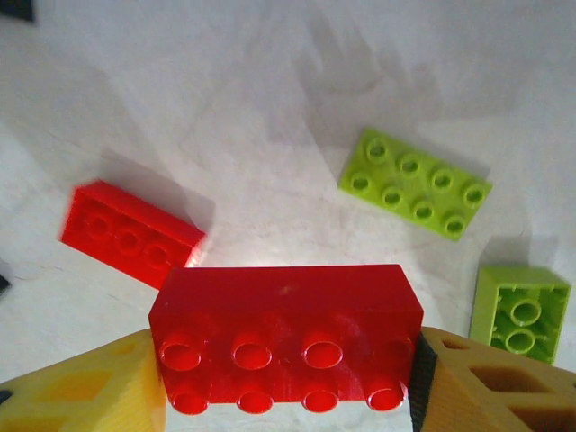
What's the z-distance of the red lego near <253, 337> from the camera?
A: 2.2 in B: 3.2 in C: 4.6 in

B

What's the z-distance of the green brick near <391, 175> from the camera?
A: 13.1 in B: 27.1 in C: 6.4 in D: 3.1 in

C

For a two-finger grasp, how wide is the red lego near <253, 337>?
A: 1.9 in B: 1.3 in

B

Estimate the green brick near <391, 175>'s real width, not how big it looks in the image.
A: 1.2 in B: 1.9 in C: 3.0 in

A

Figure out the length of the red lego near <253, 337>.
A: 2.4 in B: 1.6 in C: 1.0 in D: 3.7 in

A

